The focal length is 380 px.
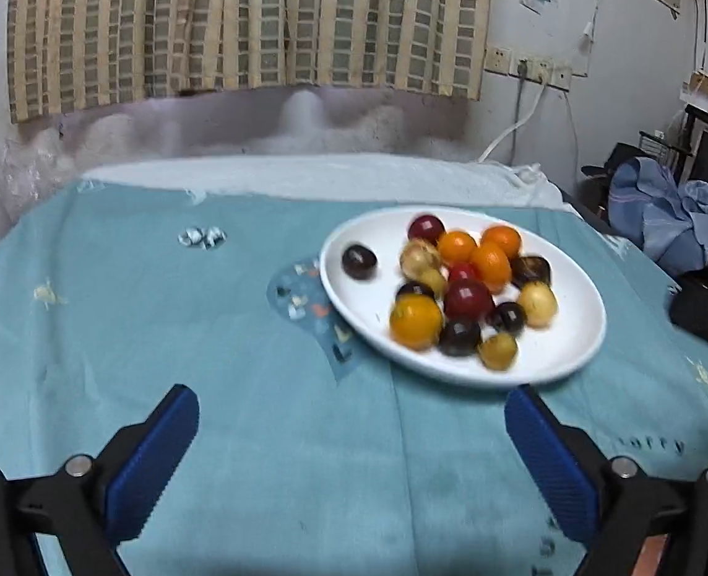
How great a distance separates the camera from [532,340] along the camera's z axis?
28.6 cm

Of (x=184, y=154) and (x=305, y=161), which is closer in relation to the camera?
(x=305, y=161)

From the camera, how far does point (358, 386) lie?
0.245 meters

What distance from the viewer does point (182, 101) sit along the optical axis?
933mm

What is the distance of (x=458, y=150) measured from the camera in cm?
112.8

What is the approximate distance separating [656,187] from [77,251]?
1397mm

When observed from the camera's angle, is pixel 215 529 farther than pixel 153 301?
No

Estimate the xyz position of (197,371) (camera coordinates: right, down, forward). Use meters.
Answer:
(-0.108, 0.058, 0.242)

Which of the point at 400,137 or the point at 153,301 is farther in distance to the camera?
the point at 400,137

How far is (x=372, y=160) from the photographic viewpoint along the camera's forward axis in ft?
2.062

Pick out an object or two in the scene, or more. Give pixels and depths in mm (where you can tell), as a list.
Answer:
- yellow-orange fruit (416,322): 251 mm
- white plate (555,362)
- teal cloth (165,319): 281 mm

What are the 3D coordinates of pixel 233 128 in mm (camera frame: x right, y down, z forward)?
(-355, -467, 1007)

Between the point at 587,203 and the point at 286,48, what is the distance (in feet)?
3.910

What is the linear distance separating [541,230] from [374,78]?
0.732 meters

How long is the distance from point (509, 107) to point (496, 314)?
1053 millimetres

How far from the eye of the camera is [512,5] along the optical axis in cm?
86.1

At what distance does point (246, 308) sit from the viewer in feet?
0.982

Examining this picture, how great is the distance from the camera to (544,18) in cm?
88.2
